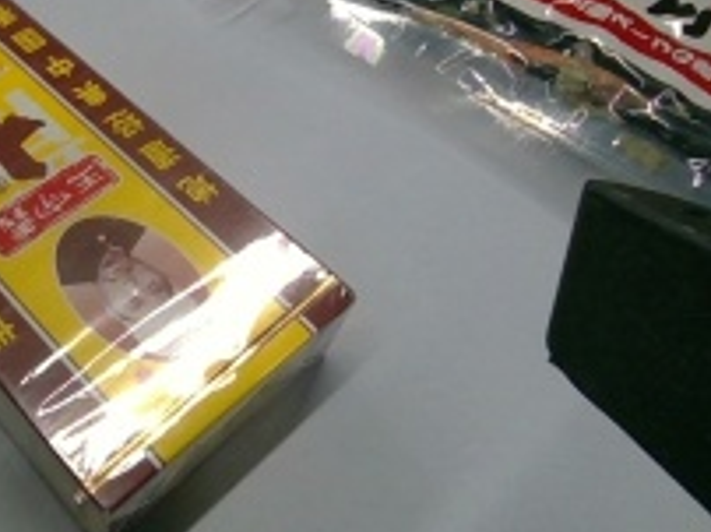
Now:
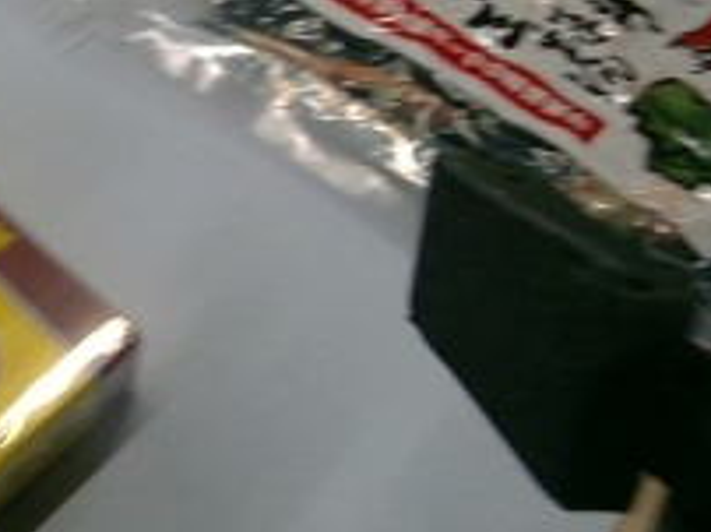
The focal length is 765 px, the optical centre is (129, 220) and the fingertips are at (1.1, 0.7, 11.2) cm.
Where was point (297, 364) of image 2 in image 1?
[492, 338]
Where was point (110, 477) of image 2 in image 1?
[305, 439]
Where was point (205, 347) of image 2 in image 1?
[396, 313]
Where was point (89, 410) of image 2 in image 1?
[295, 369]
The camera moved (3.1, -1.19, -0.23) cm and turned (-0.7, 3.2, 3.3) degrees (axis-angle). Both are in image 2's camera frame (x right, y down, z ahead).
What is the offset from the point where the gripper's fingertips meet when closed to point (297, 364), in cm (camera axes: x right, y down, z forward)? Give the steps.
In image 1: (492, 338)
Lens distortion: small
Without the rotation = (492, 338) rotated by (0.7, -3.2, -3.3) degrees = (446, 306)
Shift in x = 446 - 297 = 149 px
Pixels from centre = 446 - 129 = 317 px
Depth = (focal length × move right - pixels from centre × move ahead) / shift = (765 × 3.1 - 317 × (-0.23)) / 149 = (2371.5 - (-72.91)) / 149 = 2444.41 / 149 = 16.4 cm
Right of the camera = (x - centre x) × depth / focal length = (297 - 129) × 16.4 / 765 = 3.6 cm
Down from the camera = (y - centre y) × depth / focal length = (364 - 220) × 16.4 / 765 = 3.1 cm
From the fingertips = (right, down, depth) - fingertips = (3.6, 3.1, 16.4) - (1.1, 0.7, 11.2) = (2.5, 2.4, 5.2) cm
Would closing now pinch that exact spot? no
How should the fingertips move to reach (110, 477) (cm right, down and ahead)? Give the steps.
In image 1: (305, 439)
Lens distortion: small
Without the rotation = (305, 439) rotated by (0.7, -3.2, -3.3) degrees = (272, 417)
Shift in x = 272 - 110 = 162 px
Pixels from centre = 272 - 129 = 143 px
Depth = (focal length × move right - pixels from centre × move ahead) / shift = (765 × 3.1 - 143 × (-0.23)) / 162 = (2371.5 - (-32.89)) / 162 = 2404.39 / 162 = 14.8 cm
Right of the camera = (x - centre x) × depth / focal length = (110 - 129) × 14.8 / 765 = -0.4 cm
Down from the camera = (y - centre y) × depth / focal length = (477 - 220) × 14.8 / 765 = 5.0 cm
From the fingertips = (right, down, depth) - fingertips = (-0.4, 5.0, 14.8) - (1.1, 0.7, 11.2) = (-1.5, 4.3, 3.6) cm
Would closing now pinch that exact spot? no
